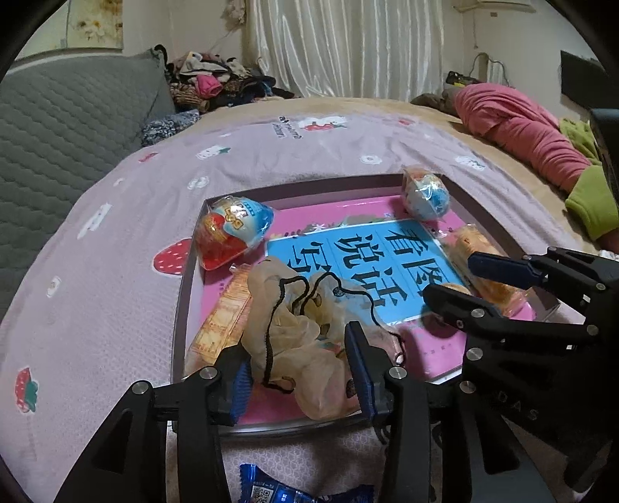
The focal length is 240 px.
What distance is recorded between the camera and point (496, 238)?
0.197 meters

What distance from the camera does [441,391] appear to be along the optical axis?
66 millimetres

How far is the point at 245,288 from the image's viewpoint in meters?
0.156

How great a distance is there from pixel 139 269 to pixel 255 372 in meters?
0.191

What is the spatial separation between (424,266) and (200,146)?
20.84 inches

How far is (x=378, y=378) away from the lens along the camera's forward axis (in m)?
0.072

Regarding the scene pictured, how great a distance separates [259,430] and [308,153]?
38.1 cm

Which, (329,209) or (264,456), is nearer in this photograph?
(264,456)

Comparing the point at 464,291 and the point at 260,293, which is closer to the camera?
the point at 260,293

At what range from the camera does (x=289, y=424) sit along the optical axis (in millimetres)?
100

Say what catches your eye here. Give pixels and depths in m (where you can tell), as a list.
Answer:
- blue candy wrapper (271, 491)
- beige mesh drawstring pouch (302, 329)
- shallow tray (182, 302): 0.155 m

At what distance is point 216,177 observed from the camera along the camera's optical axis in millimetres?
325

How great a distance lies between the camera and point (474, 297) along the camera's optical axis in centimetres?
10.4

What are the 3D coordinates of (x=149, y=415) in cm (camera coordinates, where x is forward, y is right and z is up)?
(5.2, -4.9, -4.7)

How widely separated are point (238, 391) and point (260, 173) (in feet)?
0.984

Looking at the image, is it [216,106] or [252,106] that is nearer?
[252,106]

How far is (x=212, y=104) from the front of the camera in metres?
1.193

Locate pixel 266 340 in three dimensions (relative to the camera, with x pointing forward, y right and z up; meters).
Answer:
(0.098, -0.017, -0.032)
